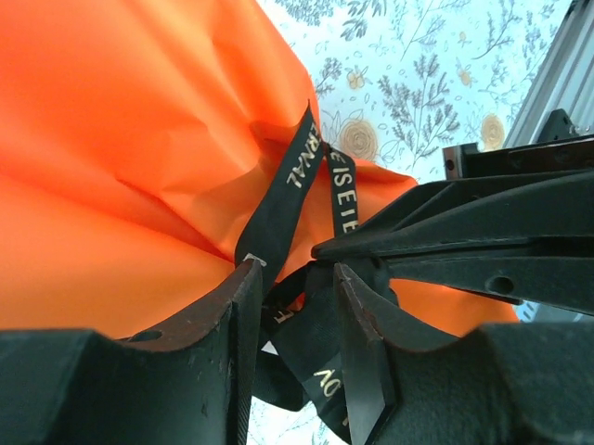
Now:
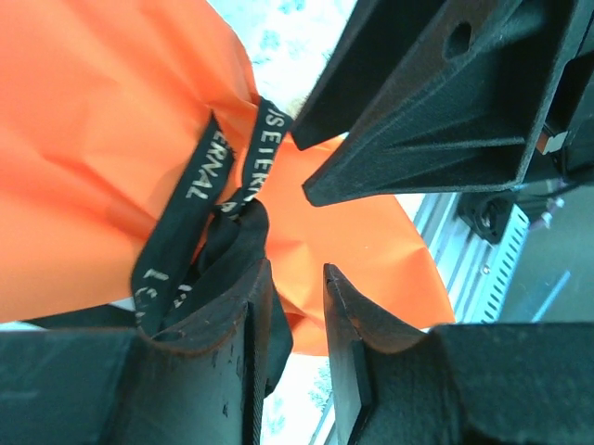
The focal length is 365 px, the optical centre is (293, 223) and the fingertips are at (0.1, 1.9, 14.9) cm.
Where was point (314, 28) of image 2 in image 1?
[374, 55]
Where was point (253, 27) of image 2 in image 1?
[316, 54]
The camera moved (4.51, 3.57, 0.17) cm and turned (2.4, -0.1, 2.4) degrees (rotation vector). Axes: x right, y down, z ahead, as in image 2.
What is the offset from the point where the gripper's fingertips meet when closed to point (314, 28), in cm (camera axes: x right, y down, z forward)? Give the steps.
Same point in image 1: (374, 55)
Lens distortion: small
Without the rotation = (374, 55) rotated by (-2.4, 0.1, -2.4) degrees = (367, 70)
Shift in x = 367 - 314 = 53 px
Pixels from centre = 367 - 293 = 74 px
Depth = (focal length · move right - pixels from centre · move ahead) / shift = (365 · 4.51 - 74 · 0.17) / 53 = (1646.15 - 12.58) / 53 = 1633.57 / 53 = 30.8 cm
Right of the camera ≈ 1.8 cm
Down from the camera ≈ -16.6 cm
From the fingertips = (right, down, depth) - fingertips = (1.8, -16.6, 30.8) - (0.1, 1.9, 14.9) = (1.7, -18.5, 15.9) cm
Between the fingers? no
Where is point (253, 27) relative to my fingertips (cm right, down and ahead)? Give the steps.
Same point in image 1: (316, 54)
Lens distortion: small
Without the rotation = (316, 54) rotated by (-2.4, 0.1, -2.4) degrees = (310, 71)
Shift in x = 310 - 253 = 57 px
Pixels from centre = 310 - 293 = 17 px
Depth = (focal length · move right - pixels from centre · move ahead) / shift = (365 · 4.51 - 17 · 0.17) / 57 = (1646.15 - 2.89) / 57 = 1643.26 / 57 = 28.8 cm
Right of the camera ≈ -3.2 cm
Down from the camera ≈ -15.6 cm
From the fingertips = (right, down, depth) - fingertips = (-3.2, -15.6, 28.8) - (0.1, 1.9, 14.9) = (-3.3, -17.5, 13.9) cm
Between the fingers? no
